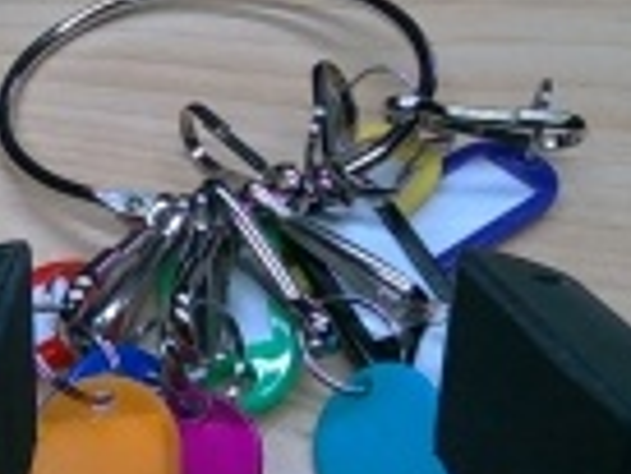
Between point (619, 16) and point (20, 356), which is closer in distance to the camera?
point (20, 356)

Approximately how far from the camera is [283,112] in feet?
0.701

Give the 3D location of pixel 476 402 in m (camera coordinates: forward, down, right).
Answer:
(0.098, 0.016, 0.015)

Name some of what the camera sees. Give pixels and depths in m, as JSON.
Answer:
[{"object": "keys", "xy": [232, 310], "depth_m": 0.163}]

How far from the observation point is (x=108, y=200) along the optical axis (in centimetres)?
17.4

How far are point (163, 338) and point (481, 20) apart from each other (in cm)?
12.7

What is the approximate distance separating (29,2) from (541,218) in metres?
0.126

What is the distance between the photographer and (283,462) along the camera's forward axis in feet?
0.507

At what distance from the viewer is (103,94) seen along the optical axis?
8.36 inches

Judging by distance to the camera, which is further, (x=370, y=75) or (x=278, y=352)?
(x=370, y=75)

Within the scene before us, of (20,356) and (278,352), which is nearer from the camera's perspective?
(20,356)

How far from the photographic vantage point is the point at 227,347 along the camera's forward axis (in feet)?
0.513

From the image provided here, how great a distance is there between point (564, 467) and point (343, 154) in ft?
0.344

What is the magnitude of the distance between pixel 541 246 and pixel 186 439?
0.083 meters

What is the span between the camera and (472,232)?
18.8 cm

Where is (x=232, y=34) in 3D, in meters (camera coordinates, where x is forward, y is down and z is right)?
(0.231, -0.046, -0.020)

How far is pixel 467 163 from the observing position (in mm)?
199

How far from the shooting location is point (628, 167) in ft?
0.692
